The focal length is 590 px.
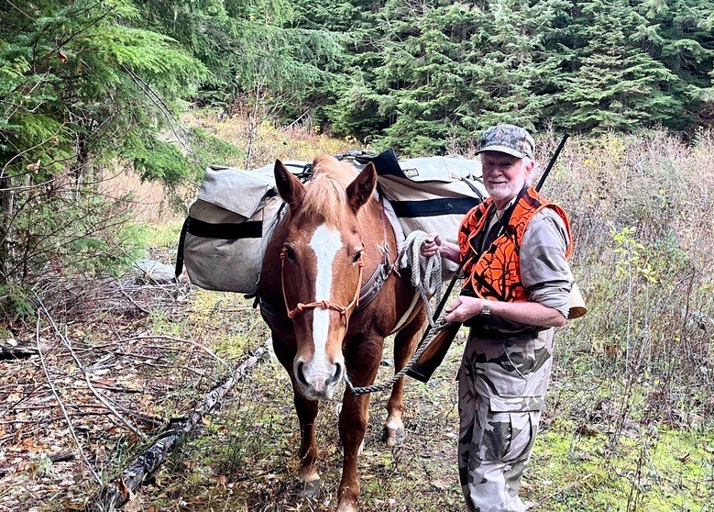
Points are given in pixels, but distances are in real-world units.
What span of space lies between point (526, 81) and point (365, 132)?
7.12 metres

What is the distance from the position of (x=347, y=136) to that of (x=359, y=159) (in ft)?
69.6

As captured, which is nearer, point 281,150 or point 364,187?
point 364,187

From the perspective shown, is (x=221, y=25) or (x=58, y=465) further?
(x=221, y=25)

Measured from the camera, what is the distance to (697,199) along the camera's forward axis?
9.84 m

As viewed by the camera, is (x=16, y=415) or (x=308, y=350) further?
(x=16, y=415)

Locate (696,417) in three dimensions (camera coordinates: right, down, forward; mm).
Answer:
(2910, 1383, 4961)

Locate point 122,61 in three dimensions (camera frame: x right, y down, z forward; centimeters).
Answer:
(-194, -162, 500)

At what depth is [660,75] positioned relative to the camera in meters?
20.5

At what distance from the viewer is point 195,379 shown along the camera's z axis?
556 centimetres

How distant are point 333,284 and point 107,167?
4.71 m

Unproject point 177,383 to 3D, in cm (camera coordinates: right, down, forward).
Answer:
(-161, 114, 550)

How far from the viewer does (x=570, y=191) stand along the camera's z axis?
1076 centimetres

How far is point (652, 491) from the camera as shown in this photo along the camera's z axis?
3987 mm

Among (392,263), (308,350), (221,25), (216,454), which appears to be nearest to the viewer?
(308,350)

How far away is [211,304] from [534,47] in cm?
1919

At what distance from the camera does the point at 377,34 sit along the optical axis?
2577 centimetres

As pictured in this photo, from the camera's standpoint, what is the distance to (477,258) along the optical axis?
119 inches

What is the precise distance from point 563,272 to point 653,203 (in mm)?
8469

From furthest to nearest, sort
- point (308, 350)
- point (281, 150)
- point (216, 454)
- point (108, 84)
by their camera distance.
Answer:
1. point (281, 150)
2. point (108, 84)
3. point (216, 454)
4. point (308, 350)

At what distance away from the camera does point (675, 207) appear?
968 cm

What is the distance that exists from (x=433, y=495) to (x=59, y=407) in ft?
9.43

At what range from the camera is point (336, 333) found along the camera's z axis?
2855mm
